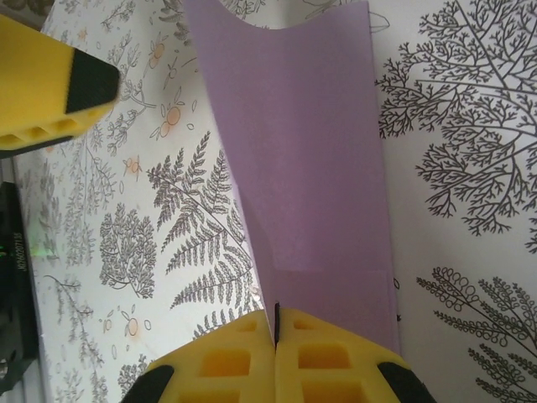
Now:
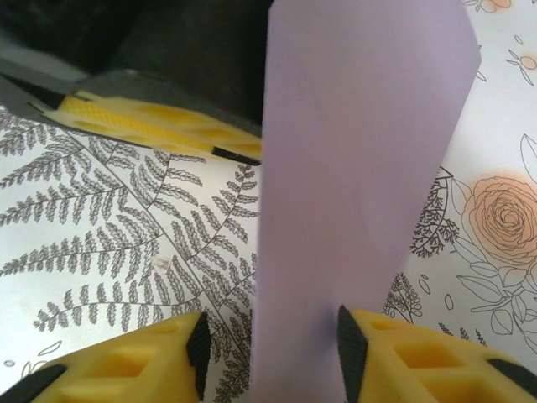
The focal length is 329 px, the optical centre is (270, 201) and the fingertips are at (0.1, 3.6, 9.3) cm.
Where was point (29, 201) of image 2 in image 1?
[178, 251]
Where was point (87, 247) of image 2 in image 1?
[210, 282]
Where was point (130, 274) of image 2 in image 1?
[237, 301]
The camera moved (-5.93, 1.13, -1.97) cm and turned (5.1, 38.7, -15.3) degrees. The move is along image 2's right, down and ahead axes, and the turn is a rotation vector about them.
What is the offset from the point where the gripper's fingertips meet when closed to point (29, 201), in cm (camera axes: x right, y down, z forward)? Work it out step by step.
Match in image 1: (178, 251)
Lens distortion: small
With the camera's turn undone = (178, 251) rotated by (-5.1, -38.7, 15.3) degrees = (-221, 238)
Shift in x = -221 − 29 = -250 px
Pixels from centre = -221 − 270 = -491 px
Depth = (focal length × move right − pixels from centre × move ahead) / shift = (329 × (-5.93) − (-491) × (-1.97)) / (-250) = (-1950.97 − 967.27) / (-250) = -2918.24 / (-250) = 11.7 cm
Right of the camera = (x − centre x) × depth / focal length = (29 − 270) × 11.7 / 329 = -8.6 cm
Down from the camera = (y − centre y) × depth / focal length = (201 − 201) × 11.7 / 329 = 0.0 cm
From the fingertips = (right, down, depth) − fingertips = (-8.6, 0.0, 11.7) − (0.1, 3.6, 9.3) = (-8.7, -3.6, 2.4) cm
Between the fingers? no
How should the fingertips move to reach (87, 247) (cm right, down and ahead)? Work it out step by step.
Match in image 1: (210, 282)
Lens distortion: small
With the camera's turn undone = (210, 282) rotated by (-5.1, -38.7, 15.3) degrees = (-159, 297)
Shift in x = -159 − 87 = -246 px
Pixels from centre = -159 − 270 = -429 px
Depth = (focal length × move right − pixels from centre × move ahead) / shift = (329 × (-5.93) − (-429) × (-1.97)) / (-246) = (-1950.97 − 845.13) / (-246) = -2796.1 / (-246) = 11.4 cm
Right of the camera = (x − centre x) × depth / focal length = (87 − 270) × 11.4 / 329 = -6.3 cm
Down from the camera = (y − centre y) × depth / focal length = (247 − 201) × 11.4 / 329 = 1.6 cm
From the fingertips = (right, down, depth) − fingertips = (-6.3, 1.6, 11.4) − (0.1, 3.6, 9.3) = (-6.4, -2.0, 2.1) cm
Between the fingers? no
